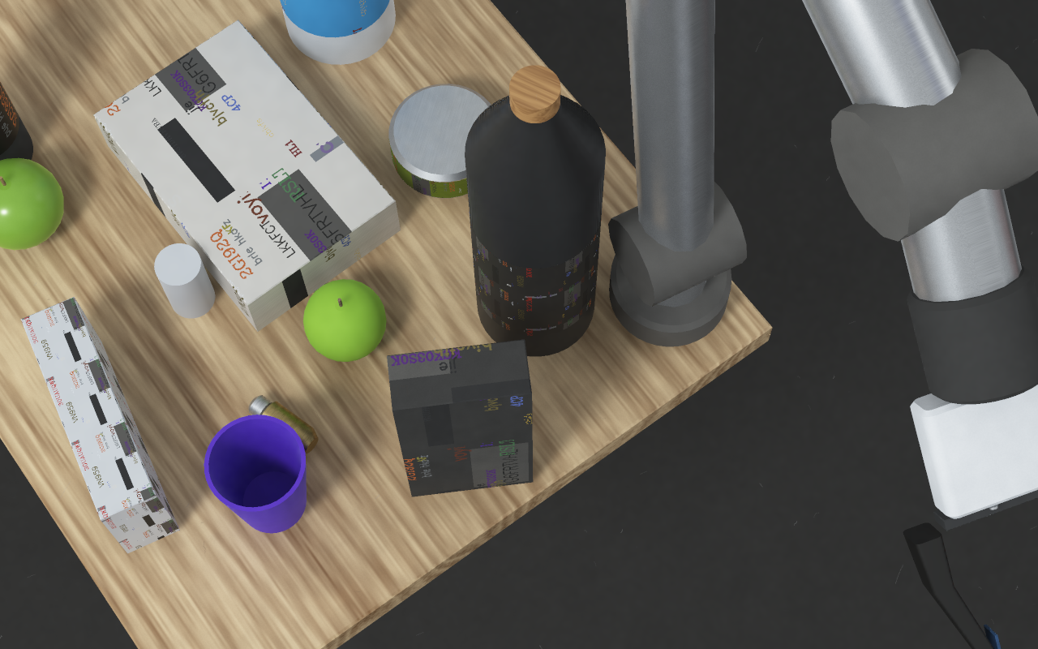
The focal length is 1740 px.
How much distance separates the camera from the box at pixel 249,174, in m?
1.28
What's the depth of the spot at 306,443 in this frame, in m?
1.24
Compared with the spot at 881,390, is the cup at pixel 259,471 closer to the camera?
yes
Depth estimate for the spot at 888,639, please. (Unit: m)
2.01
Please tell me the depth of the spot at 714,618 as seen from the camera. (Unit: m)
2.02
